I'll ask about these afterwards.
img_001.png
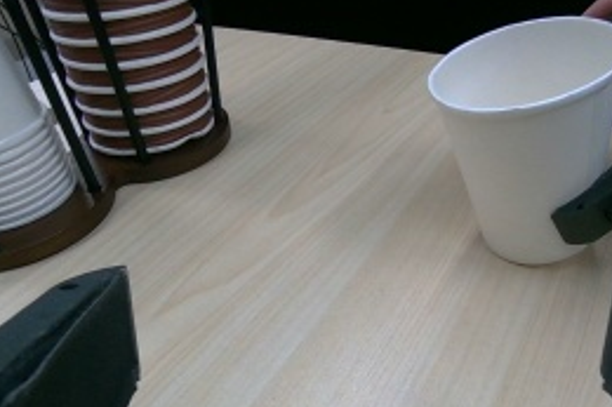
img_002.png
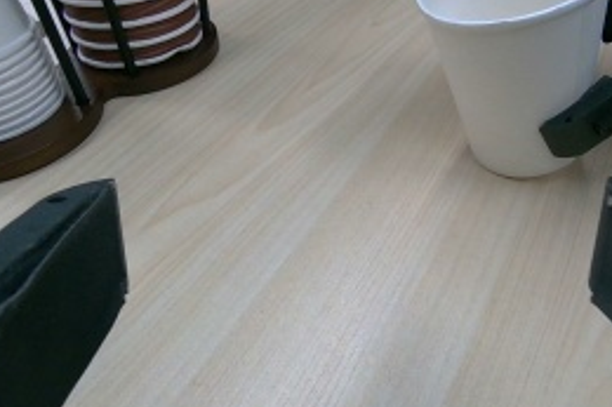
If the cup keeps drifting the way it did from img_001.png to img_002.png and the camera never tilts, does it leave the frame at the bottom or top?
Top.
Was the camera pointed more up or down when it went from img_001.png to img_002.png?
Down.
